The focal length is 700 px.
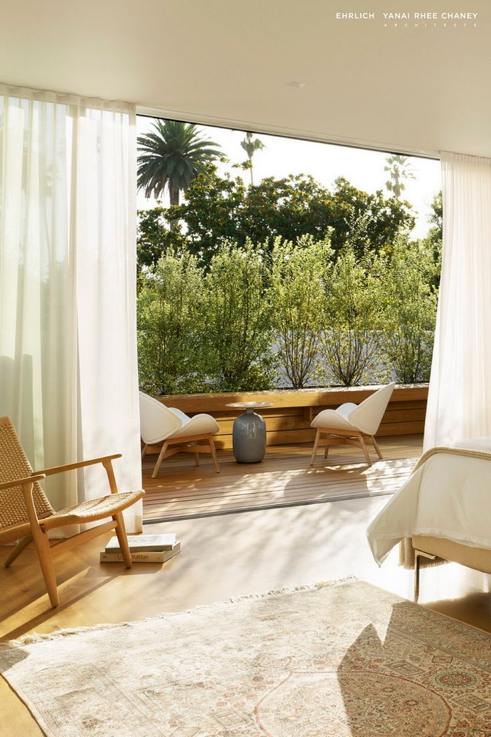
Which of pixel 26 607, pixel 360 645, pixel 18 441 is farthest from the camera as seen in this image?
pixel 18 441

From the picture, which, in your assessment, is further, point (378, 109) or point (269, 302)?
point (269, 302)

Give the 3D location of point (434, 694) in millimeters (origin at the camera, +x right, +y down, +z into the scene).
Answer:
(620, 1069, 2289)

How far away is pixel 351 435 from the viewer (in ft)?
22.7

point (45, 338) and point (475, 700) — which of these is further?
point (45, 338)

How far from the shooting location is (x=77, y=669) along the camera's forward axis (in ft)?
8.31

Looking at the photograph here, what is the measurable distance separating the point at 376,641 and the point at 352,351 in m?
7.20

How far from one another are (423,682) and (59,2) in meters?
3.31

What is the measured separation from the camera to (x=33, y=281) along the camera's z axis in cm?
433

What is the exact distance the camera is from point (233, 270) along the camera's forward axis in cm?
912

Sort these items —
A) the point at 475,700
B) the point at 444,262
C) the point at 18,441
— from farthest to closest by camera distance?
the point at 444,262 → the point at 18,441 → the point at 475,700

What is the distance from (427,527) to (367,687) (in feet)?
3.29

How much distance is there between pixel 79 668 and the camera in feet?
8.34

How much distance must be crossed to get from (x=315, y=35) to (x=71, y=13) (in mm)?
1256

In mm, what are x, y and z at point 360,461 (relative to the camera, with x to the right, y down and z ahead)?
(1172, 948, 7105)

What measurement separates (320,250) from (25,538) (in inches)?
263

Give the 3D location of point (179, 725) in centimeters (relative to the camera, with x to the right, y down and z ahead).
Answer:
(-20, 109, 214)

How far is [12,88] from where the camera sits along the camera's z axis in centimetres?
430

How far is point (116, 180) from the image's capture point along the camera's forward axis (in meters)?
4.54

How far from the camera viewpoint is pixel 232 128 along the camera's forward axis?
522 cm

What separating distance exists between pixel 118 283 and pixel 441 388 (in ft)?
10.1

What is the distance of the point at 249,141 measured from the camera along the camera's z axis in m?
11.7

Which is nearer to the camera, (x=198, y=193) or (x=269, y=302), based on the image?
(x=269, y=302)
